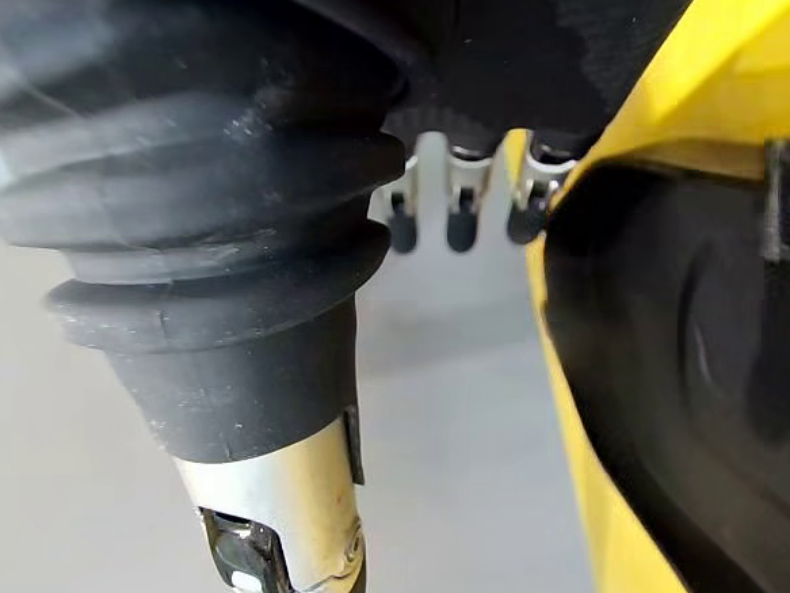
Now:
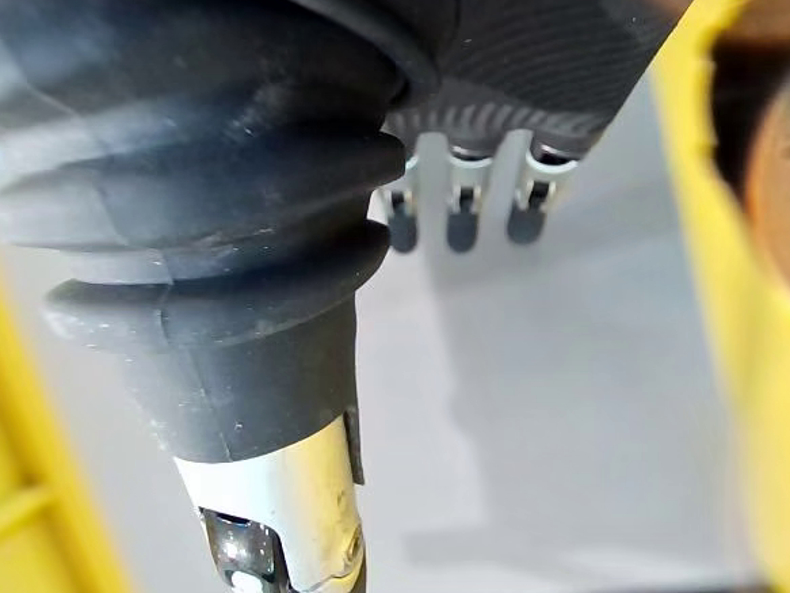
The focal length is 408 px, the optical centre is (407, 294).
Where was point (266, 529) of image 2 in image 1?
moved
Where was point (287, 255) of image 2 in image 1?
on the gripper
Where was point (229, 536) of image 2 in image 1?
on the gripper
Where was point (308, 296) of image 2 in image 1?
on the gripper
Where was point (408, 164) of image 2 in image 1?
on the gripper
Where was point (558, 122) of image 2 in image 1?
on the gripper
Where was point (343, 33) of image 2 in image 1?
on the gripper
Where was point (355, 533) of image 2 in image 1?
on the gripper
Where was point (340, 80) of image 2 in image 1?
on the gripper
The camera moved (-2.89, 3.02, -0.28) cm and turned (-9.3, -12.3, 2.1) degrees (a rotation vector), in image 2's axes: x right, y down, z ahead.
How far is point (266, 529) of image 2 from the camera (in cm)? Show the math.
Match in image 1: it moved, so can't triangulate
Depth ≈ 7.9 cm
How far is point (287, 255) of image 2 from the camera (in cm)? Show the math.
Match in image 1: it moves with the camera, so can't triangulate
Depth ≈ 6.1 cm
